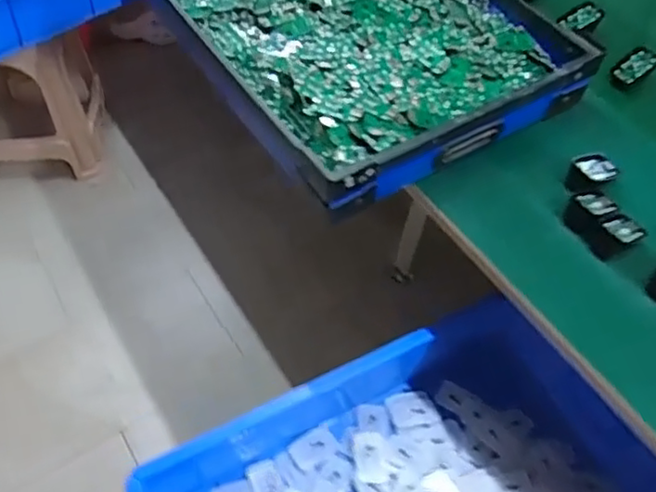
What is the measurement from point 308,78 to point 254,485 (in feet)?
1.896

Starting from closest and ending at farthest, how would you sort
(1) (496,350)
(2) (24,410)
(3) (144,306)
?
(1) (496,350) → (2) (24,410) → (3) (144,306)

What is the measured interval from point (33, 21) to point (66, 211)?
19.45 inches

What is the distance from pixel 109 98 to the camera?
7.436 feet

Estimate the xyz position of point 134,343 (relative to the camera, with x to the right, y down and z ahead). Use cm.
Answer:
(-49.1, 24.7, 158.1)

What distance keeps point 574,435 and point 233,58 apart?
0.751m

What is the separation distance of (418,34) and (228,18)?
0.278m

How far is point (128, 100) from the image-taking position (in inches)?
89.00

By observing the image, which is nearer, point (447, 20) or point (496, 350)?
point (447, 20)

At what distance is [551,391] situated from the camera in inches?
39.78

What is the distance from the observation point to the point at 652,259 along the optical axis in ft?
2.558

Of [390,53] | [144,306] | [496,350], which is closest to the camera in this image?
[390,53]

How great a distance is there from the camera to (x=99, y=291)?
1.583 meters

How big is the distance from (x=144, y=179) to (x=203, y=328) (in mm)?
480

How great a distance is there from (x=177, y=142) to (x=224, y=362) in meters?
1.045

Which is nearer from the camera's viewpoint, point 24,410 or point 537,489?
point 537,489

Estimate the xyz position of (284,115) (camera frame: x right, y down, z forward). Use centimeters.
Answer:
(-5.9, -17.3, 83.5)

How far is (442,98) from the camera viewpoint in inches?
33.99

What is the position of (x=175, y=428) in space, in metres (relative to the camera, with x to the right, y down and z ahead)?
(-0.374, 0.446, 1.543)

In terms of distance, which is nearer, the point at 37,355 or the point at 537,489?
the point at 537,489

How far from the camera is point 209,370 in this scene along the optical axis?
5.096 ft

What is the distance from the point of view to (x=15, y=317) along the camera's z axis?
1466 millimetres

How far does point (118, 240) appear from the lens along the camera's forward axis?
1.613 metres
